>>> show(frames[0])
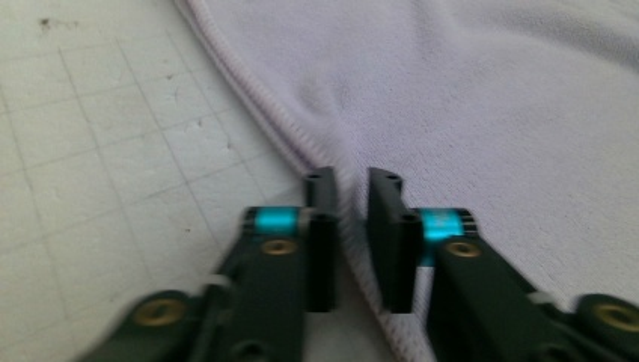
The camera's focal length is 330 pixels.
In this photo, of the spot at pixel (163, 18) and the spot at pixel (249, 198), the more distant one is the spot at pixel (163, 18).
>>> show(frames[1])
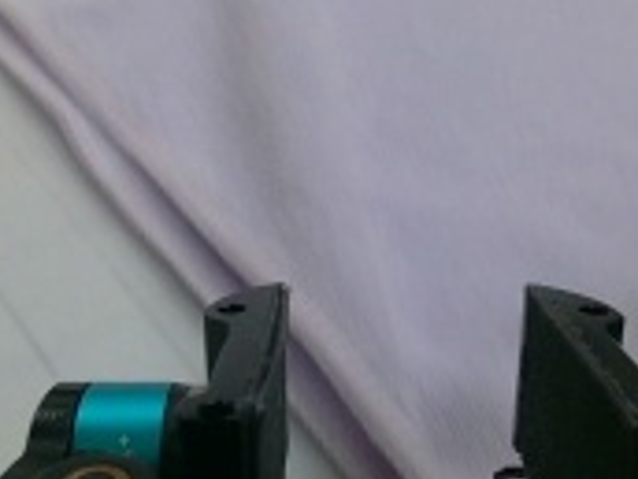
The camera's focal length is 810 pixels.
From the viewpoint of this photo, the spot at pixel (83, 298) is 15 centimeters away.
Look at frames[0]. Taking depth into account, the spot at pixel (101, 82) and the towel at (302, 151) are 8 centimeters apart.
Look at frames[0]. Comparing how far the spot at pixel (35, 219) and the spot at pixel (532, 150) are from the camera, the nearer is the spot at pixel (35, 219).
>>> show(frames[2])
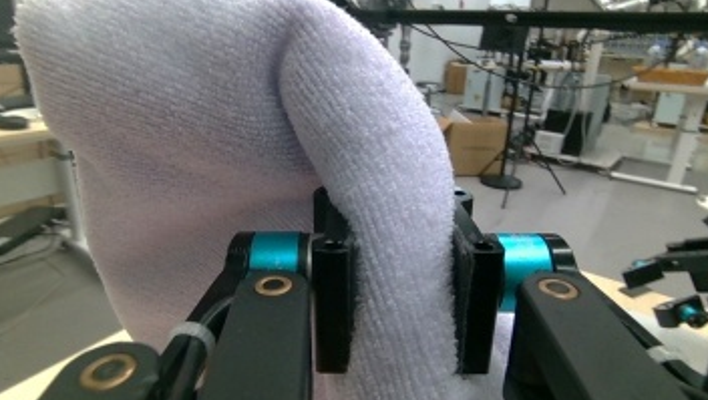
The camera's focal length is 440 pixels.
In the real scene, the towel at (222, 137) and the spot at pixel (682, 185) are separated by 360 centimeters, point to point.
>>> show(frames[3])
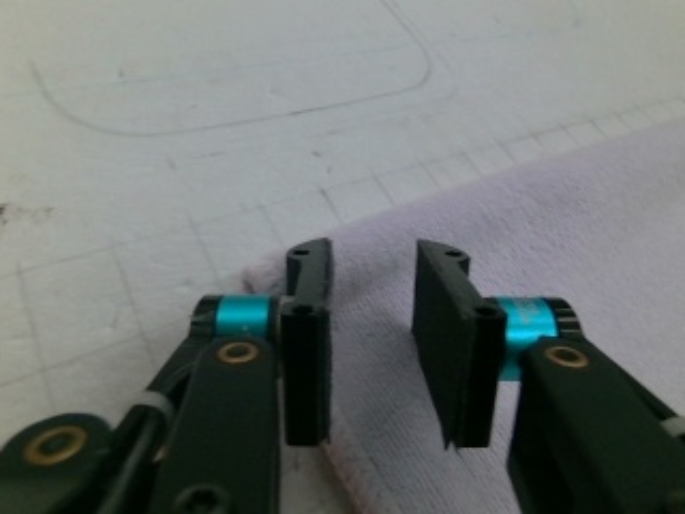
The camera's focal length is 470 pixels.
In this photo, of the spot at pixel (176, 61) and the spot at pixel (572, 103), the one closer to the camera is the spot at pixel (176, 61).
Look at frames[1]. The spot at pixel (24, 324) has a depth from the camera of 14 centimeters.
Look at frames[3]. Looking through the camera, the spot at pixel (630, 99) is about 23 centimeters away.
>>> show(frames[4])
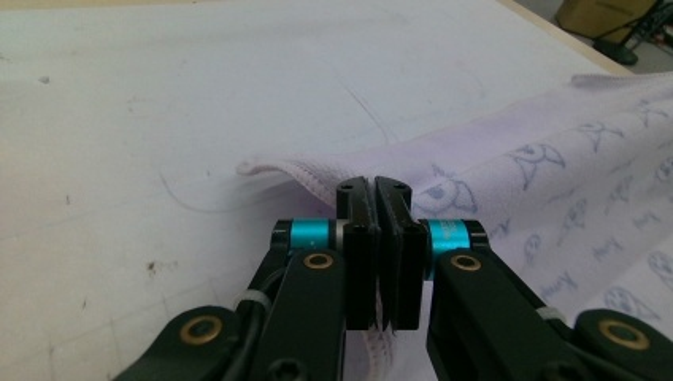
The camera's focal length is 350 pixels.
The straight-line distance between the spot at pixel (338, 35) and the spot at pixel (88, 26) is 20 centimeters.
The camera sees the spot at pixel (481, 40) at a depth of 38 centimeters.
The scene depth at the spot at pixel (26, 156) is 18 centimeters.
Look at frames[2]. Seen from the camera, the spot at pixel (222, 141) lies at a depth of 9 centimeters.
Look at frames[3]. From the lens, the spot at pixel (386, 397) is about 9 centimeters away.
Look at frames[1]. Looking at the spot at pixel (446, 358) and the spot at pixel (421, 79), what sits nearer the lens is the spot at pixel (446, 358).
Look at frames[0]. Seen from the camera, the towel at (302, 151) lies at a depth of 10 centimeters.
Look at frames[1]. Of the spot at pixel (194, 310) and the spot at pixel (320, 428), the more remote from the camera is the spot at pixel (194, 310).
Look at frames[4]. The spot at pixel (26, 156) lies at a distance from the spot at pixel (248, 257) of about 13 centimeters.
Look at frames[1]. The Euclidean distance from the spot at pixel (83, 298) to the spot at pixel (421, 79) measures 12 centimeters.
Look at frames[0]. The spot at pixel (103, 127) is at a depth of 11 centimeters.
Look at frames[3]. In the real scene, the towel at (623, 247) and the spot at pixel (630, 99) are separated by 10 centimeters, point to point.
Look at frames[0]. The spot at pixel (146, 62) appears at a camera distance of 13 centimeters.
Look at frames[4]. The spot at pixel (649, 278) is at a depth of 20 centimeters.
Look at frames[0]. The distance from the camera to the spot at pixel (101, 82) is 12 centimeters.
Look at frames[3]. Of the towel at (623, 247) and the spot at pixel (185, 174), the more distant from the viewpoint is the towel at (623, 247).
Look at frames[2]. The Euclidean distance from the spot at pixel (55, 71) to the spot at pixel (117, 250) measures 4 centimeters.
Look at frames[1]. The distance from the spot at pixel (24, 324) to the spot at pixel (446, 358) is 8 centimeters.
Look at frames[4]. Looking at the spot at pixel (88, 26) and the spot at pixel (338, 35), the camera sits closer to the spot at pixel (88, 26).
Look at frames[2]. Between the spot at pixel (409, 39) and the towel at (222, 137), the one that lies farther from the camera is the spot at pixel (409, 39).
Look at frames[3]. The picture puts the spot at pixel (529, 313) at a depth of 8 centimeters.
